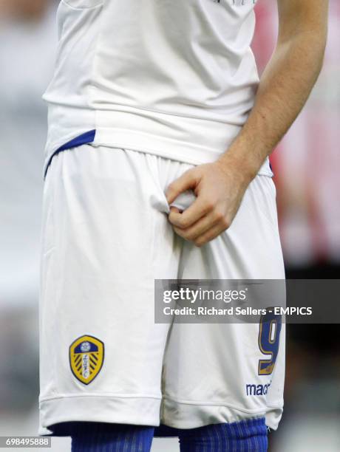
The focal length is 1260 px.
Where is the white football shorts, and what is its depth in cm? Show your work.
Pixel: (121, 300)
Opposite edges: (88, 145), (194, 426)
Size in the image = sqrt((194 - 88)^2 + (426 - 145)^2) = 300 px
Actual size ≈ 48.0 cm
Depth = focal length * actual size / size in the image = 1260 * 48.0 / 300 = 201.6 cm
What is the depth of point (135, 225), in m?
2.00
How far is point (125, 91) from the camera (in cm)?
205.2
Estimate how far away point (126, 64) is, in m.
2.05
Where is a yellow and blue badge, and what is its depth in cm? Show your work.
Pixel: (86, 358)
Opposite edges: (84, 384), (89, 336)
Size in the image = sqrt((89 - 84)^2 + (384 - 336)^2) = 48 px
Actual size ≈ 7.5 cm
Depth = focal length * actual size / size in the image = 1260 * 7.5 / 48 = 196.9 cm
